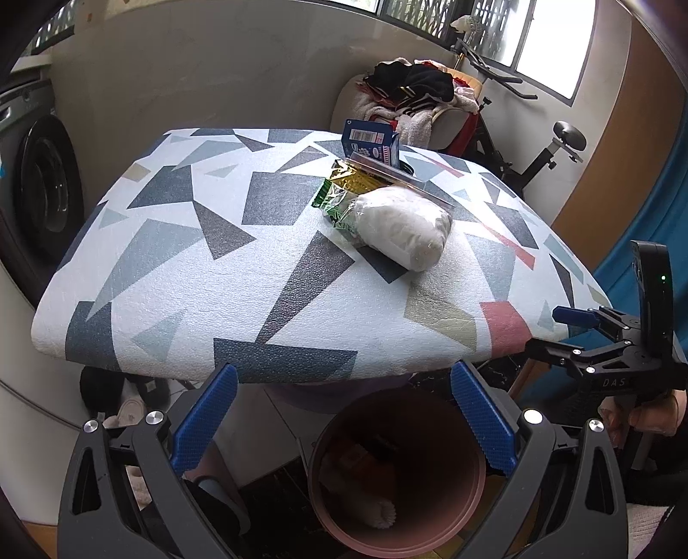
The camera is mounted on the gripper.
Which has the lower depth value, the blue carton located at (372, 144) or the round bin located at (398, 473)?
blue carton
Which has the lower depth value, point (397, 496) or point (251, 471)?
point (397, 496)
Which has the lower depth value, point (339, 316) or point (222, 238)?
point (339, 316)
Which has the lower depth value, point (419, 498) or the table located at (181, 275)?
table located at (181, 275)
